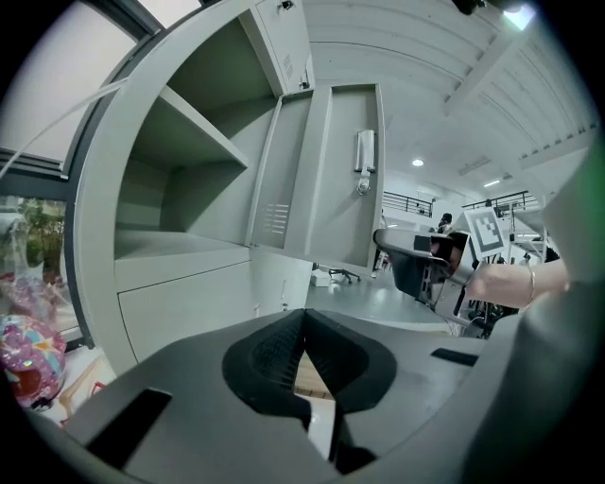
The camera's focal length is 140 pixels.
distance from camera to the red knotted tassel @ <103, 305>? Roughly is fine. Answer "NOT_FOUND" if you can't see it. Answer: NOT_FOUND
Give the depth of the surface at <172, 198> relative to the camera. Roughly is fine. Answer: It's 15 inches away.
Can you see the door? Reply YES or NO. Answer: YES
